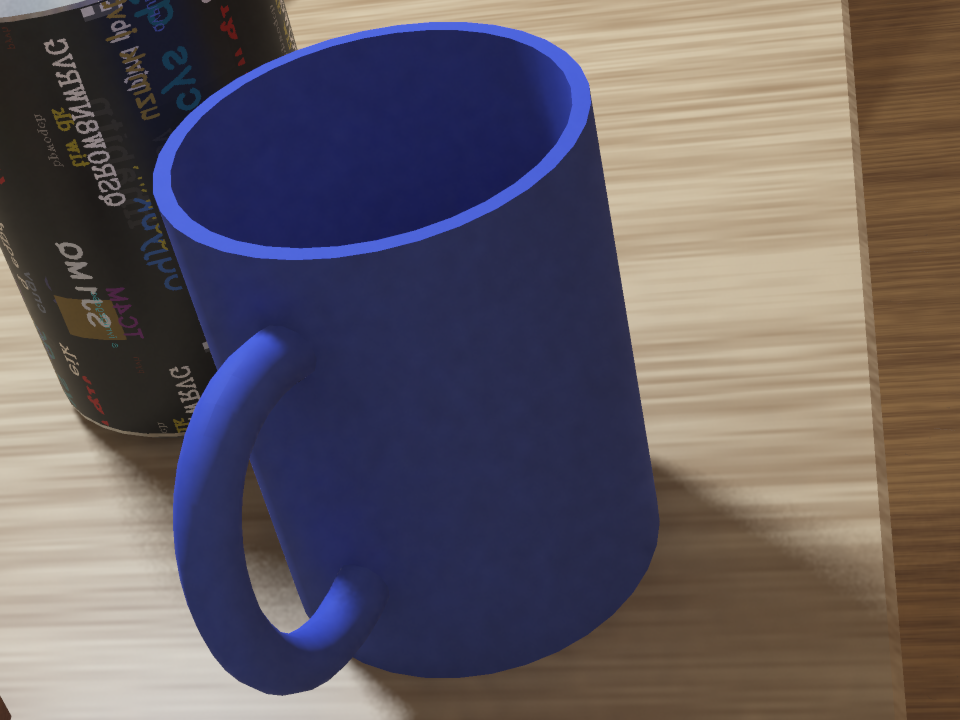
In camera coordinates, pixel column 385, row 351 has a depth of 25.1 cm.
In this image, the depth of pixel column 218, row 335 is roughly 26.6 cm.
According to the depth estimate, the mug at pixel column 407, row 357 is 25.2 cm from the camera.
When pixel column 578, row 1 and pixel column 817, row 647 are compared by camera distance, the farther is pixel column 578, row 1.
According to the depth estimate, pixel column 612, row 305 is 27.7 cm from the camera.
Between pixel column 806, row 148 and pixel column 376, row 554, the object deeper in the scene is pixel column 806, row 148.
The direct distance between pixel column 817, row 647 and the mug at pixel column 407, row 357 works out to 9.3 cm.
